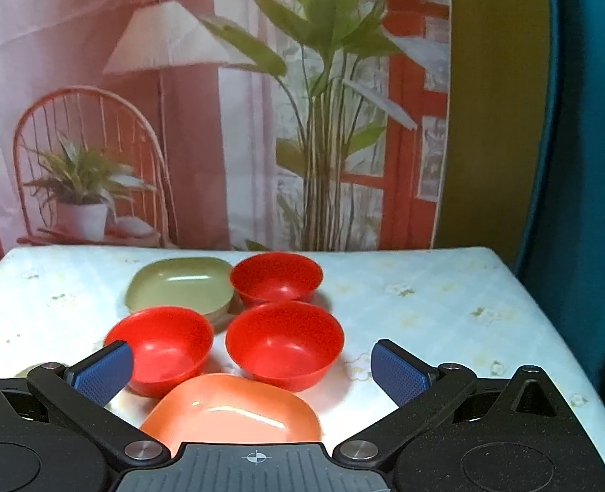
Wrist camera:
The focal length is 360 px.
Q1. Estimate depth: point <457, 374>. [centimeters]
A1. roughly 8.5 cm

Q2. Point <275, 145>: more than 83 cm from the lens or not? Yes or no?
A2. no

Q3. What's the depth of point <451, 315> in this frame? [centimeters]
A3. roughly 46.4 cm

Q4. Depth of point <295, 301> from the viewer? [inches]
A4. roughly 15.9 in

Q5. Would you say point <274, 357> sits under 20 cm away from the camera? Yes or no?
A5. no

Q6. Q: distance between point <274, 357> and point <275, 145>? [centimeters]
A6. roughly 37.9 cm

